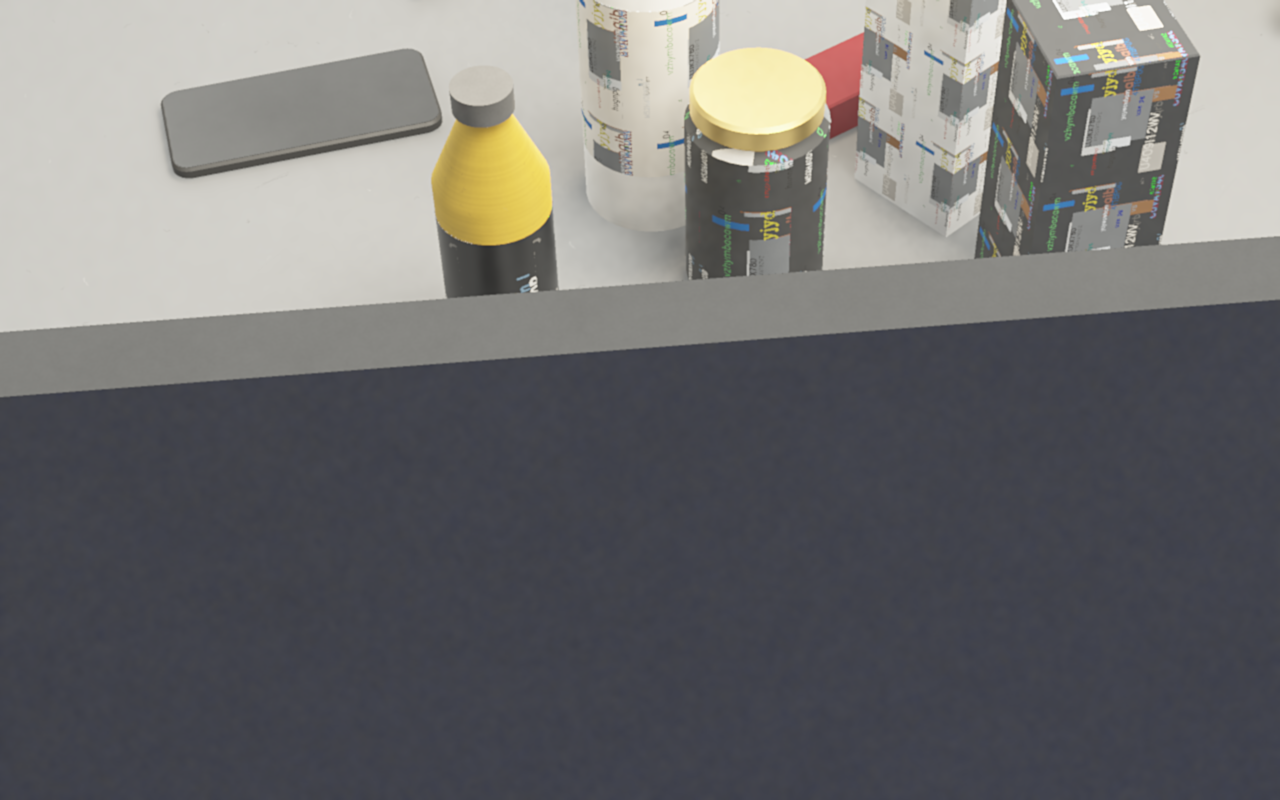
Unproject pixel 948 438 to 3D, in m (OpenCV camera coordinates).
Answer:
(0.071, 0.009, 0.477)

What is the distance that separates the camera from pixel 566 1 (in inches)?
51.76

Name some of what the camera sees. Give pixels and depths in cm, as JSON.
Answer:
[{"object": "jar", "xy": [755, 165], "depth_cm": 103.4}, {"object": "box", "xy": [1084, 126], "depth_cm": 96.3}]

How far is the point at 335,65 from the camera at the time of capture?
1.262 metres

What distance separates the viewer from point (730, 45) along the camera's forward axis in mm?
1279

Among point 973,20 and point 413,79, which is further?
point 413,79

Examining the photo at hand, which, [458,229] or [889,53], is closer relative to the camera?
[458,229]

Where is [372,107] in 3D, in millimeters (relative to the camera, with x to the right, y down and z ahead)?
(-159, -174, 1234)

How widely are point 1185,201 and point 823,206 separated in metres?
0.228

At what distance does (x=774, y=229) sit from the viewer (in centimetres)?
106.6

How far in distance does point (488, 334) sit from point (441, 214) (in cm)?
55.7

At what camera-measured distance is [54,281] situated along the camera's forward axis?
3.770ft

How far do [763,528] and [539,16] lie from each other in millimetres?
859

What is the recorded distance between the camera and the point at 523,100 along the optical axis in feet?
4.093

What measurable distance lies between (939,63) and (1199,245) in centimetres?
63.3

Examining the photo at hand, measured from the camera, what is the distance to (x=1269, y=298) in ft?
1.486

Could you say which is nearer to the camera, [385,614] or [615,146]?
[385,614]

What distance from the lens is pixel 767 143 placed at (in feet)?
3.371
